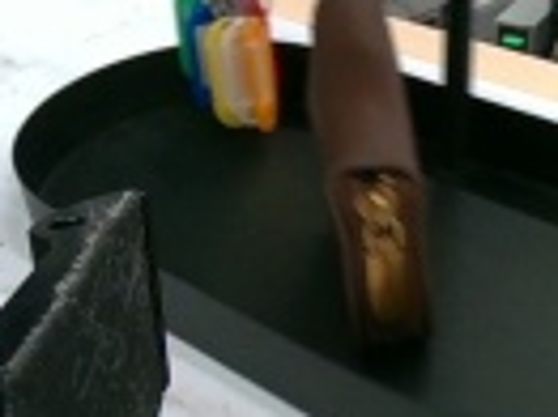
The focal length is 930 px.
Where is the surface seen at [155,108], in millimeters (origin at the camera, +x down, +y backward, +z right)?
(-46, -447, -56)

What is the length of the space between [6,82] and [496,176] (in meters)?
0.263

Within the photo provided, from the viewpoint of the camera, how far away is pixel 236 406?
0.285 metres

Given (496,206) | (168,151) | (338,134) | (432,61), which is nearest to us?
(338,134)

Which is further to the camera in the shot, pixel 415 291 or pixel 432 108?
pixel 432 108

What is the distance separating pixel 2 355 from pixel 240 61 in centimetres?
31.7

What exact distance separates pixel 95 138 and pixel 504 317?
210 millimetres

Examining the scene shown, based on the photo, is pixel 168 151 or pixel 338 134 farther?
pixel 168 151

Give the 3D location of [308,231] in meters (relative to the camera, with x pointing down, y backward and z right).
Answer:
(0.010, -0.360, 0.012)

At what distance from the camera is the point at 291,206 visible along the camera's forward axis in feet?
1.227

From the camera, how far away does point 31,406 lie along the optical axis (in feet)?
0.246

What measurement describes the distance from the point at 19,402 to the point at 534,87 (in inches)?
17.26

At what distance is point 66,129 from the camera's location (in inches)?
16.34

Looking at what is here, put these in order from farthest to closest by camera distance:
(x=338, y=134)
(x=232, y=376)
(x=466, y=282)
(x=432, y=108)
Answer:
1. (x=432, y=108)
2. (x=466, y=282)
3. (x=232, y=376)
4. (x=338, y=134)

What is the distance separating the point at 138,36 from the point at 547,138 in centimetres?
26.4

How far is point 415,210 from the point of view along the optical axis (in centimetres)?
25.0

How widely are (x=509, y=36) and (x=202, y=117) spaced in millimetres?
1360

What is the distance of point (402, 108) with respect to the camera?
268 millimetres

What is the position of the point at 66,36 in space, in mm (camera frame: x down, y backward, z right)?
(-95, -543, -117)

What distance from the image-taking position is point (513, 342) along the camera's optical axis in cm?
29.6

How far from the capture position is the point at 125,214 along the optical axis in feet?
0.331

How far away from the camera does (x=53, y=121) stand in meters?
0.407

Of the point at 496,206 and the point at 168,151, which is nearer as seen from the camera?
the point at 496,206
